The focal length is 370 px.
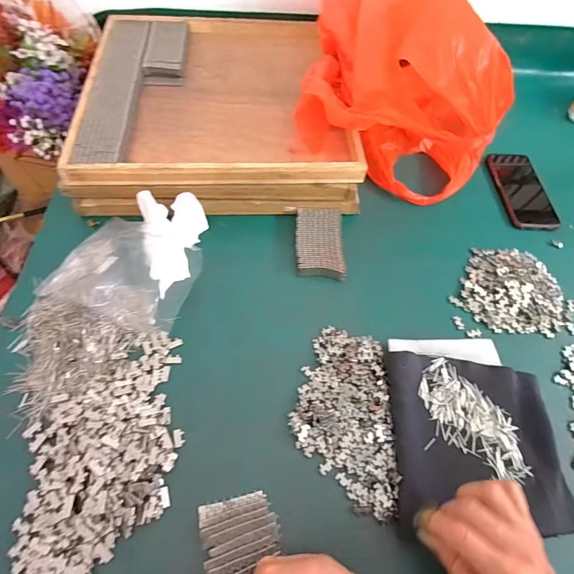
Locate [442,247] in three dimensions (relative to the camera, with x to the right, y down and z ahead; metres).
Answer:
(0.232, -0.059, 0.548)

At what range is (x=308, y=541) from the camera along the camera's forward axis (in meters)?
0.348

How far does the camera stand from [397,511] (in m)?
0.358

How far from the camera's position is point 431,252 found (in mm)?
546

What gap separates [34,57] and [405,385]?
0.732 metres

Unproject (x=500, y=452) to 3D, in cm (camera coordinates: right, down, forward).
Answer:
(22.6, 17.6, 39.1)

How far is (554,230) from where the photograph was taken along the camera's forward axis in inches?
22.53

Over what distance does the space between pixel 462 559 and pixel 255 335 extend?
28.7 centimetres

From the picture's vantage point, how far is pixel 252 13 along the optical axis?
2.377ft

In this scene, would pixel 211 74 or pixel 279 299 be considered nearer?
pixel 279 299

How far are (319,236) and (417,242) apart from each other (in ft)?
0.516

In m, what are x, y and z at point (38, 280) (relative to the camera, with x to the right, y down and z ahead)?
(-0.313, -0.008, 0.465)

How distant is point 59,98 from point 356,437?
661mm

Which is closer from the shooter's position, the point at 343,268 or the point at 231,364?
the point at 231,364

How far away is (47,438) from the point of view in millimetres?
369

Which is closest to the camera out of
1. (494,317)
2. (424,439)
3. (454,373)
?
(424,439)

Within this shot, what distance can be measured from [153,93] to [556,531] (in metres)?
0.744

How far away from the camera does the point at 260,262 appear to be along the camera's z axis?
1.638ft

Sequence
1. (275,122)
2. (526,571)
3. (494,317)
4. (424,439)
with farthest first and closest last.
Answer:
(275,122) > (494,317) > (424,439) > (526,571)

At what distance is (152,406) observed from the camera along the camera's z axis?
39.2 centimetres

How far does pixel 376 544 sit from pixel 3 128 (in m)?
0.845

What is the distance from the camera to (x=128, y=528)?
339 millimetres

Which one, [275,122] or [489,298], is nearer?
[489,298]
